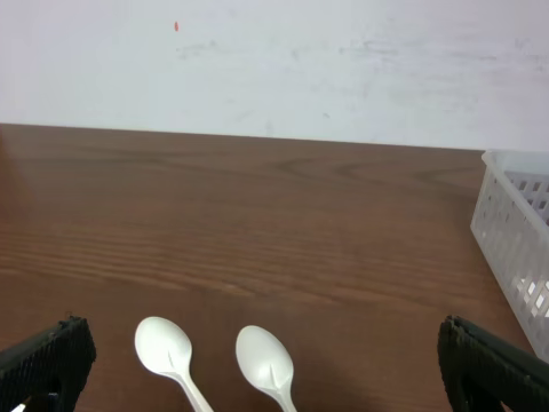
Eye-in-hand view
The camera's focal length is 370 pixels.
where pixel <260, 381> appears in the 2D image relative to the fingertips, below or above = below
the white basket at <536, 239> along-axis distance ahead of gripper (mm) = 164
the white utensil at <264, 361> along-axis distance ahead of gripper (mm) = 121
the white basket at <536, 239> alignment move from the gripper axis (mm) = right: 205, down: 69
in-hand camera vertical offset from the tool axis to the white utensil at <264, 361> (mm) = down: 145
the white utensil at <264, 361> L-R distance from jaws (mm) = right: 3
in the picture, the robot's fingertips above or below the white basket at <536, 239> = below
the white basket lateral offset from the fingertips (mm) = right: 205
